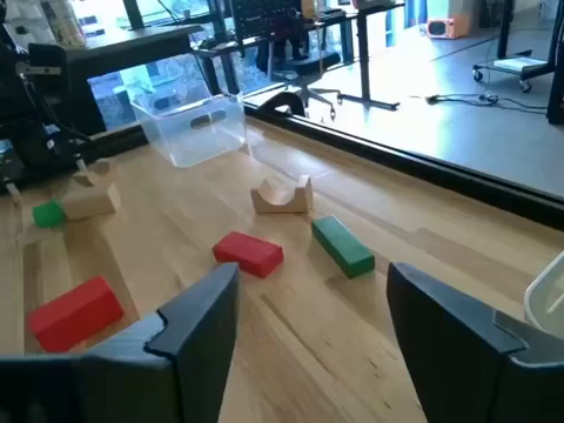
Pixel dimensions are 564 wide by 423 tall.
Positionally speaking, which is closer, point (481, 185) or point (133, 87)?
point (481, 185)

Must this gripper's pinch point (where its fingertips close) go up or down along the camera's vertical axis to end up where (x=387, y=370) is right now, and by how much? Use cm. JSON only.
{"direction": "down", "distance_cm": 8.2}

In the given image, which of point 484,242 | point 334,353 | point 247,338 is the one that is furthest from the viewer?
point 484,242

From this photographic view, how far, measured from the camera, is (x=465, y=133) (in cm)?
260.9

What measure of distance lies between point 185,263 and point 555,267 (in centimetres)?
29.5

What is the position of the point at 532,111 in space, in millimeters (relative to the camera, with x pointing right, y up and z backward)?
(1816, 728, -2742)

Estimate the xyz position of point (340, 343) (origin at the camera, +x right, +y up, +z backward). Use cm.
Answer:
(4.0, -9.1, -26.3)

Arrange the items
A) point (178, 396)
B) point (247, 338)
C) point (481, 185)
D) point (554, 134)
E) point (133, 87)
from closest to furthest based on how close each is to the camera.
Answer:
point (178, 396) → point (247, 338) → point (481, 185) → point (133, 87) → point (554, 134)

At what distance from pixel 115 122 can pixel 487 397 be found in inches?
43.39

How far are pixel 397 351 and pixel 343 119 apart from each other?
10.523 feet

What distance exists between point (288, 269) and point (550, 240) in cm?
22.0

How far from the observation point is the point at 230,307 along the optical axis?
0.091 metres

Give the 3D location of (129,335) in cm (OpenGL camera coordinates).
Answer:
(-2.6, -2.1, -6.5)

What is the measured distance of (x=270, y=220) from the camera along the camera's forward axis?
16.24 inches

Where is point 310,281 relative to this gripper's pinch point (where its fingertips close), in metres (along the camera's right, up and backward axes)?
(0.014, -0.040, -0.212)

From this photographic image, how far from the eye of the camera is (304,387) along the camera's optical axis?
23.9 cm

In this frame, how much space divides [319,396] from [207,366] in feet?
0.599

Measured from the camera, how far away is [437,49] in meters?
4.650

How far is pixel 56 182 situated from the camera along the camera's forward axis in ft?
2.013

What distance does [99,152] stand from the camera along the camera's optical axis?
2.231ft

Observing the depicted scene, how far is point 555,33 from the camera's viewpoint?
3053mm

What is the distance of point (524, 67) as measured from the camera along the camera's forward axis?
3.084 metres

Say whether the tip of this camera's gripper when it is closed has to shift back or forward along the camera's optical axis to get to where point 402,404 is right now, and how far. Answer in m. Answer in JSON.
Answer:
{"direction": "forward", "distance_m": 0.110}

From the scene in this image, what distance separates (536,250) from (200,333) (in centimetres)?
32.4

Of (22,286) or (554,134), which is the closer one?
(22,286)

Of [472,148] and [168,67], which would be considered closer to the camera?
[168,67]

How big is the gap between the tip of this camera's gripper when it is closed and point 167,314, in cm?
4.9
